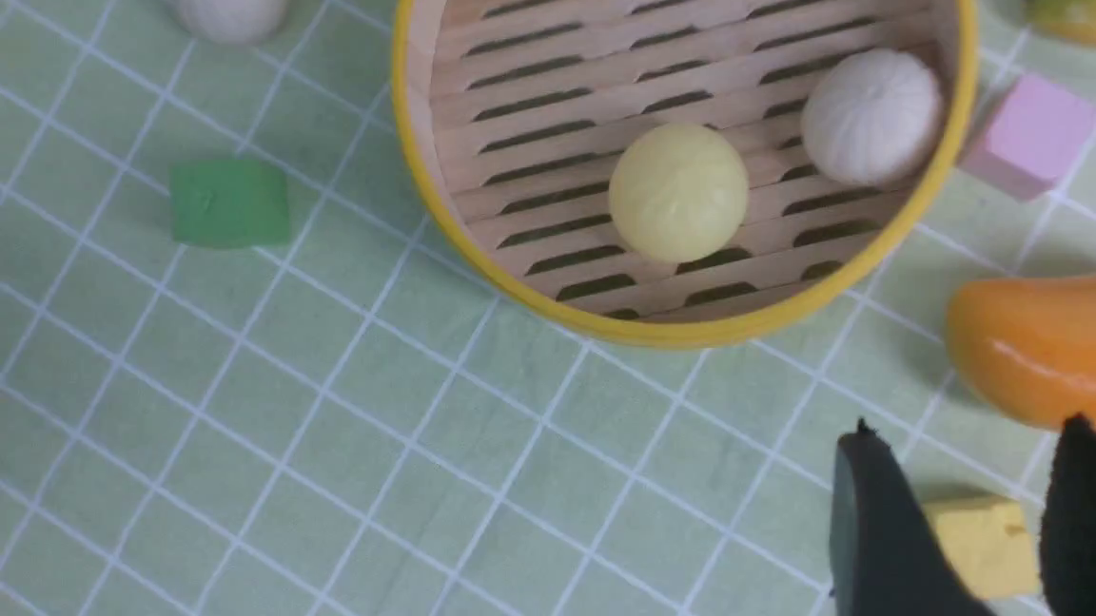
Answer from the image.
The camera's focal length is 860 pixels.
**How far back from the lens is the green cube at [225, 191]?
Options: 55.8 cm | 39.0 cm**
39.0 cm

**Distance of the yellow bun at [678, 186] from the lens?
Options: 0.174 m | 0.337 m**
0.337 m

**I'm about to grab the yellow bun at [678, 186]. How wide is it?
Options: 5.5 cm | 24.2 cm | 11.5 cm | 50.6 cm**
5.5 cm

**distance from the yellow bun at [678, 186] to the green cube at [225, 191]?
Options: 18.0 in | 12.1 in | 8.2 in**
8.2 in

